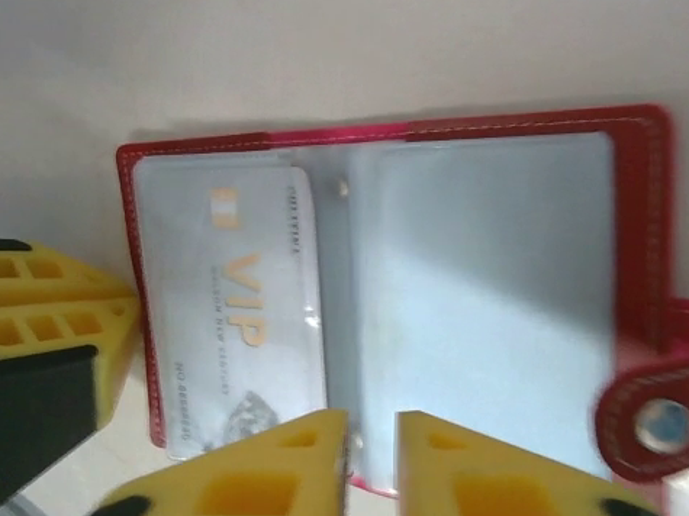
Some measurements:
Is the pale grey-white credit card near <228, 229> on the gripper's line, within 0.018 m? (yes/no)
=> No
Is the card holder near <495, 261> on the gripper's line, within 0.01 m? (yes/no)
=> No
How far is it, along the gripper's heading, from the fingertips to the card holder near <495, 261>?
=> 53 mm.
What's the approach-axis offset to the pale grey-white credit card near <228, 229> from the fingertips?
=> Approx. 80 mm.
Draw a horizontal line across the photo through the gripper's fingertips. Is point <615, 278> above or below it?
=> Above.
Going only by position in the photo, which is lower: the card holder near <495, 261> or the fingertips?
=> The fingertips.
